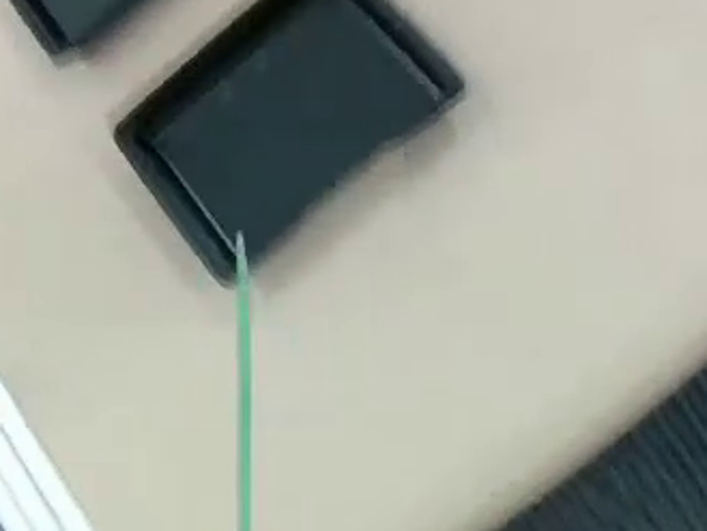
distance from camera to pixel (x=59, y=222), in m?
0.52 metres

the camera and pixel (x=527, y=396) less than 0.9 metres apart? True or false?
true

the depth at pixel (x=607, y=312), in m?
0.43 metres

